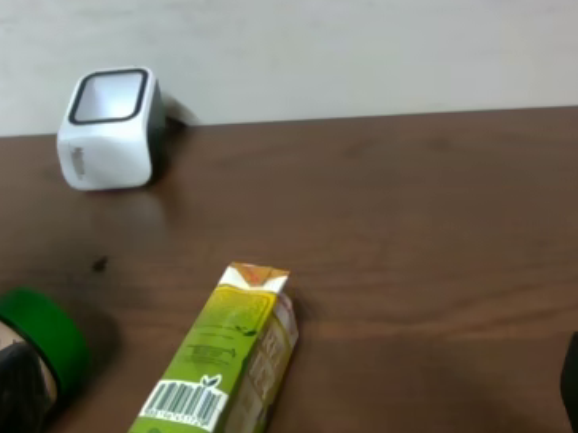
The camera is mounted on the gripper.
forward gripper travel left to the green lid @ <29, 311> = 14 cm
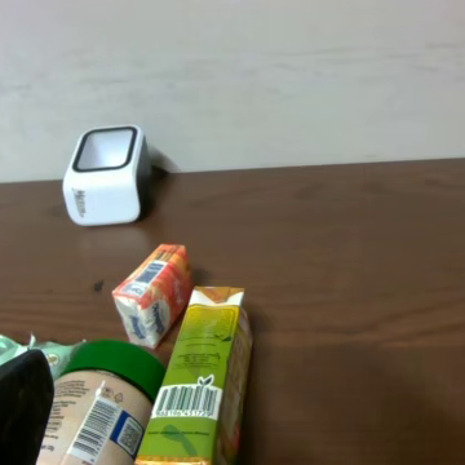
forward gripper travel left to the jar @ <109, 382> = 10 cm
